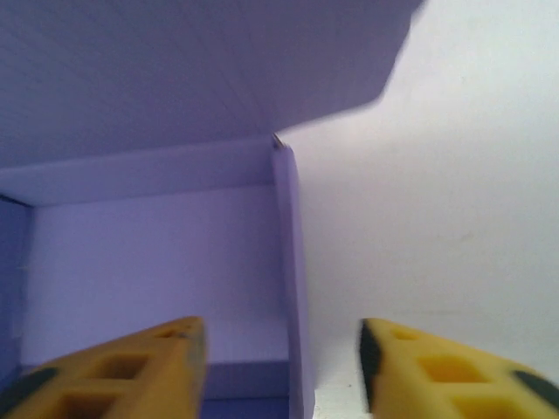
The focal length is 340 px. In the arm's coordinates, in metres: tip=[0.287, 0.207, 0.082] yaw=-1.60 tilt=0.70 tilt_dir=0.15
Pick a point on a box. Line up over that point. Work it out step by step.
Box: pixel (131, 242)
Going straight down, the gripper lands at: (304, 318)
Offset right in the image: about -0.088 m
Offset up in the image: about 0.036 m
Image right, in the arm's axes = (cos(yaw), sin(yaw)) = (cos(-1.60), sin(-1.60)) = (-0.029, -1.000)
Image up, in the arm's axes = (-sin(yaw), cos(yaw)) = (1.000, -0.029)
Move = offset right * image right + offset up * image up = -0.088 * (-0.029, -1.000) + 0.036 * (1.000, -0.029) = (0.039, 0.087) m
Target = tip + move = (0.287, 0.207) + (0.039, 0.087) = (0.326, 0.294) m
Distance to move = sqrt(0.039^2 + 0.087^2) = 0.095 m
Lined up before moving (within 0.02 m)? 0.095 >= 0.02, so no
